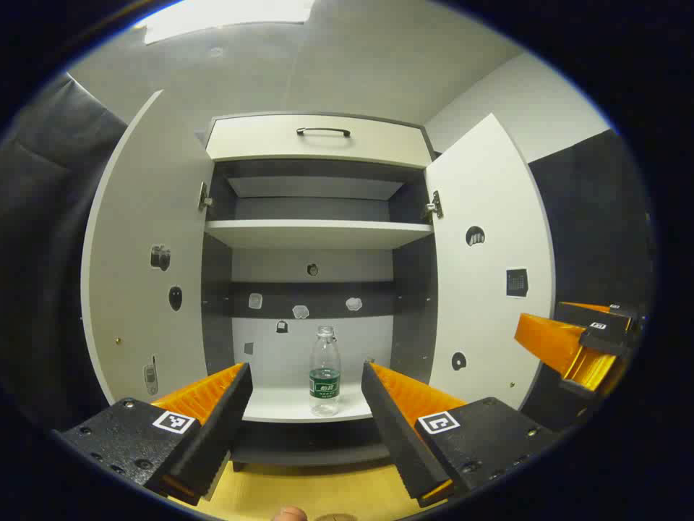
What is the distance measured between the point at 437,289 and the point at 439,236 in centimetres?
12.3

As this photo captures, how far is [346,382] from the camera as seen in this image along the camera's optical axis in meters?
0.560

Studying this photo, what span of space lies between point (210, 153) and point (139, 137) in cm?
26.6

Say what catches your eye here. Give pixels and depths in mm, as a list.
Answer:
- cabinet [317, 137]: 416 mm

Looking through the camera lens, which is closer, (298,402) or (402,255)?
(298,402)

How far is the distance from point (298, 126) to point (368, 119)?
0.171 m

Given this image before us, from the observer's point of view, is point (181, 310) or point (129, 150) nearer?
point (129, 150)

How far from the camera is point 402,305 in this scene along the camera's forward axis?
63.1 cm

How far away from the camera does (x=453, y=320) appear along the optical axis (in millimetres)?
393

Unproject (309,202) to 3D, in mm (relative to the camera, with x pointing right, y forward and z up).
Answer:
(-112, 696, 208)

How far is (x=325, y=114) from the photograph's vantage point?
16.79 inches

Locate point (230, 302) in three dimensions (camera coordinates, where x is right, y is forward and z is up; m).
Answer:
(-0.329, 0.591, -0.137)

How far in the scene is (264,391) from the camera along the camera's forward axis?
0.470 metres

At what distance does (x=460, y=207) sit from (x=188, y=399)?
47.5cm

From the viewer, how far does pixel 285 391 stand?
0.486 metres

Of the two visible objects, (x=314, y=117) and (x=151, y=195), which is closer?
(x=151, y=195)

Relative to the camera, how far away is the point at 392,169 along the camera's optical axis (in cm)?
49.8

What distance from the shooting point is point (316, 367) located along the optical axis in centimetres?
38.4
